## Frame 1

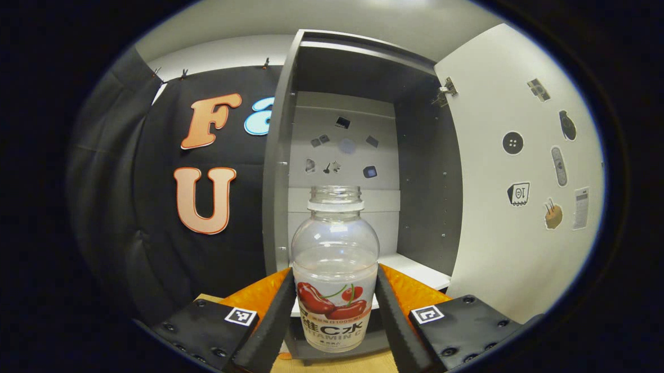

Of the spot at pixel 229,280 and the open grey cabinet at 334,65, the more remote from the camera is the spot at pixel 229,280.
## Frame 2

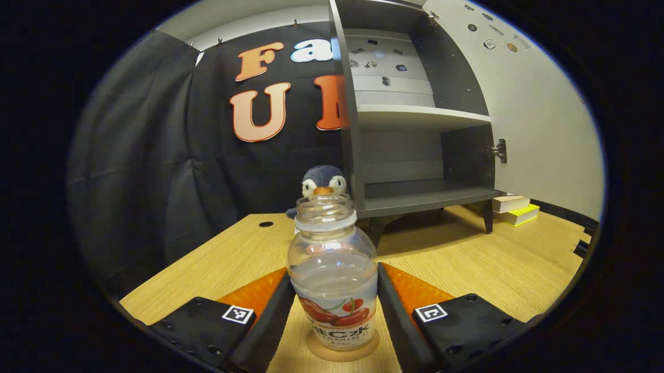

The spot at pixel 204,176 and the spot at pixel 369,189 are 79.5 cm apart.
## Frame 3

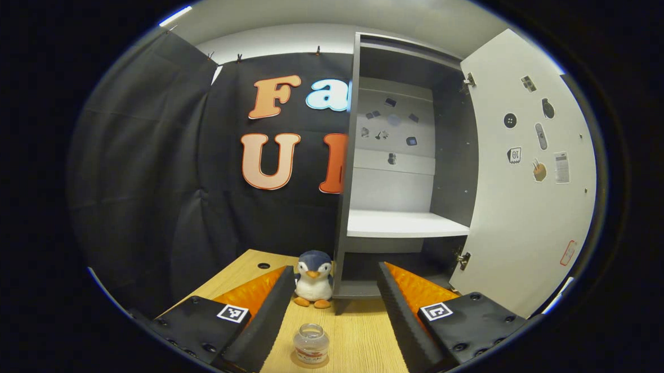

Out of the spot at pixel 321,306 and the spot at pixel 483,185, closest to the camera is the spot at pixel 483,185.
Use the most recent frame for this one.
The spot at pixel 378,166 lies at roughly 63.4 cm from the camera.
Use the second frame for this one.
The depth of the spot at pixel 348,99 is 28.1 cm.
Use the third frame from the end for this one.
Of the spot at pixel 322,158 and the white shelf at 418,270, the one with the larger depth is the spot at pixel 322,158.
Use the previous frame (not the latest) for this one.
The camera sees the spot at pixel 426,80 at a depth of 51.7 cm.
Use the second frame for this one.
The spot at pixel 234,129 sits 74.9 cm from the camera.
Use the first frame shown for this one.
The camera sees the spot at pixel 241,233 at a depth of 61.1 cm.
